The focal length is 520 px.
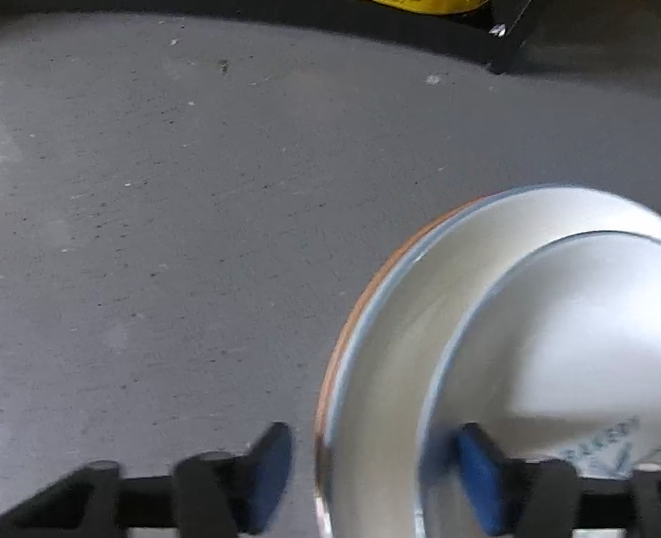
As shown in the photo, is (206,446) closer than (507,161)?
Yes

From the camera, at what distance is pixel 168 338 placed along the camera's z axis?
7.29 inches

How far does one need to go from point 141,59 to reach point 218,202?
0.288 feet

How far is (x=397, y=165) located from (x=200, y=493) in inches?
6.78

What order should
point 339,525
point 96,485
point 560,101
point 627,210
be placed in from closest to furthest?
point 96,485 → point 339,525 → point 627,210 → point 560,101

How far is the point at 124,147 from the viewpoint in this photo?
0.678ft

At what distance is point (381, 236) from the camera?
212mm

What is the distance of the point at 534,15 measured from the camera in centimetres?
21.1

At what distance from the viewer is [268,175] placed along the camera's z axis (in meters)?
0.213

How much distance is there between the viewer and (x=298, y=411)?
0.184 meters

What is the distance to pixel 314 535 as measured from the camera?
0.170m

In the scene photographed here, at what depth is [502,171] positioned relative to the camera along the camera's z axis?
0.767 ft

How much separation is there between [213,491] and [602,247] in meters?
0.154

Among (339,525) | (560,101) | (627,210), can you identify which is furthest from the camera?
(560,101)

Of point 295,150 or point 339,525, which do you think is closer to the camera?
point 339,525

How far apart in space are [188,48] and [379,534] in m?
0.219

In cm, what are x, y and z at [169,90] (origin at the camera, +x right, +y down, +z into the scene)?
(-7.3, -8.1, 21.9)

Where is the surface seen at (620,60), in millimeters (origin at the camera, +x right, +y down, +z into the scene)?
(184, -141, 284)

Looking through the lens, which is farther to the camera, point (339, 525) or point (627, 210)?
point (627, 210)

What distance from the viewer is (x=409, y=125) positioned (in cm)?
23.3

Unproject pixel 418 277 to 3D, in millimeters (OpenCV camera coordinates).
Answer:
(27, 2, 159)

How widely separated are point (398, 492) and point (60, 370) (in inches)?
5.07

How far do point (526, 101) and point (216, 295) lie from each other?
18.5 cm
